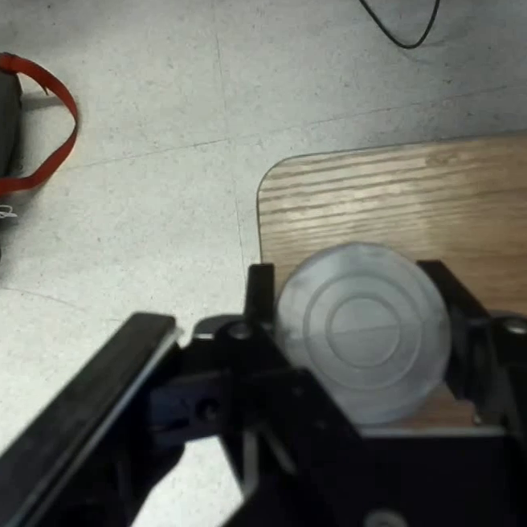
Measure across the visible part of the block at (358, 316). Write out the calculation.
Real span: about 4.4 cm
Opposite edges: (303, 262), (433, 390)
Span in pixels = sqrt((433 - 303)^2 + (390 - 262)^2) = 182 px
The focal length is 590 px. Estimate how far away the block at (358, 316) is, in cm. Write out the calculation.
Distance = focal length * real span / span in pixels = 590 * 4.4 / 182 = 14.3 cm
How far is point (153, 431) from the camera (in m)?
0.109
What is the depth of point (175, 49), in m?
1.021
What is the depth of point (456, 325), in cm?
14.1
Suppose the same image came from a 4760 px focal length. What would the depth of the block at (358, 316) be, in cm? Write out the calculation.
Distance = focal length * real span / span in pixels = 4760 * 4.4 / 182 = 115.1 cm
